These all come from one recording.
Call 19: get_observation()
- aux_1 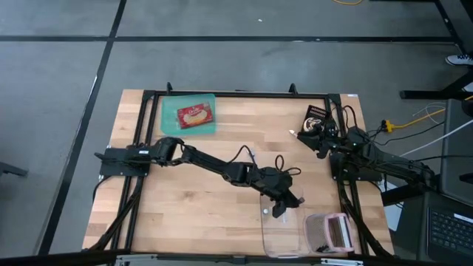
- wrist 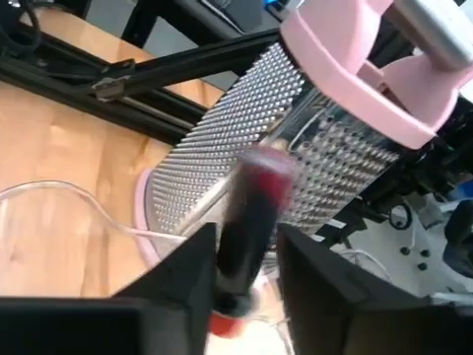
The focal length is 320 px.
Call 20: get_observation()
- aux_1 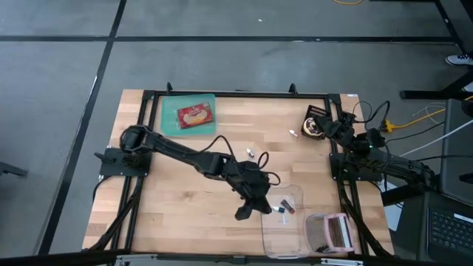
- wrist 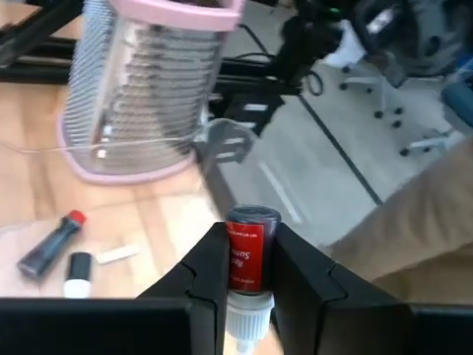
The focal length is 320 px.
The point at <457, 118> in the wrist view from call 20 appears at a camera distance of 253.0 centimetres.
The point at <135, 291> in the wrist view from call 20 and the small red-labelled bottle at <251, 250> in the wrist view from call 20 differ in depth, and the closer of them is the small red-labelled bottle at <251, 250> in the wrist view from call 20.
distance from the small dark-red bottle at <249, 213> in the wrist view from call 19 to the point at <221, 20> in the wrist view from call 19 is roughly 48.5 centimetres
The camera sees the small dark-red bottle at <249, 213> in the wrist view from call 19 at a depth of 9.5 centimetres.
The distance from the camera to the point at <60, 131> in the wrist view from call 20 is 34.3 centimetres.
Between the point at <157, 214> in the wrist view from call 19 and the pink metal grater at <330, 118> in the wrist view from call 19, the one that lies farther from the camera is the point at <157, 214> in the wrist view from call 19.
